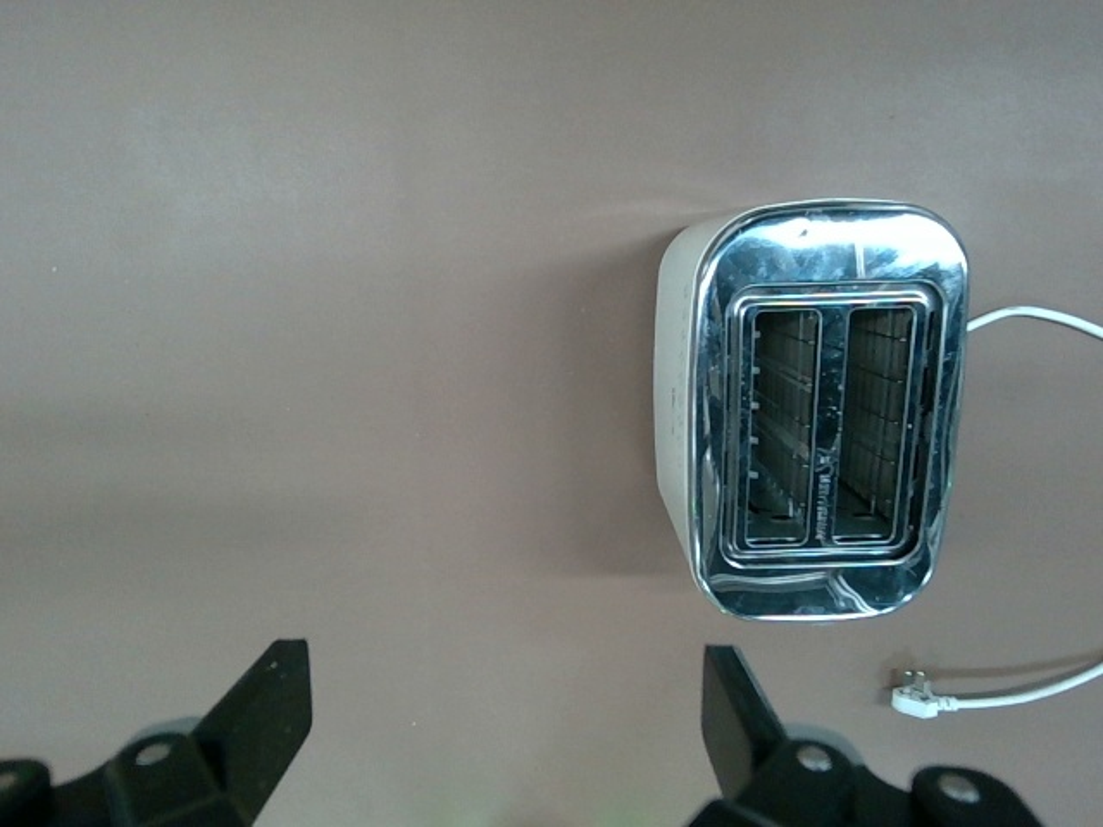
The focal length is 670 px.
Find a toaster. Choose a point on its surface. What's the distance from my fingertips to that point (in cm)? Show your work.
Where the fingertips would meet: pixel (511, 659), depth ≈ 16.4 cm
Toaster: pixel (828, 414), depth ≈ 37.5 cm
Forward = object depth − fingertip depth = 37.5 − 16.4 = 21.1 cm
Right of the fingertips ≈ 16.4 cm
Down from the fingertips ≈ -6.1 cm
Straight-line distance = √(forward² + right² + down²) = √(21.1² + 16.4² + (-6.1)²) = 27.4 cm
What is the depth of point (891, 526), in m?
0.396
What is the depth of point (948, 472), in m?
0.388
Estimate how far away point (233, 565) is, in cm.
59.4
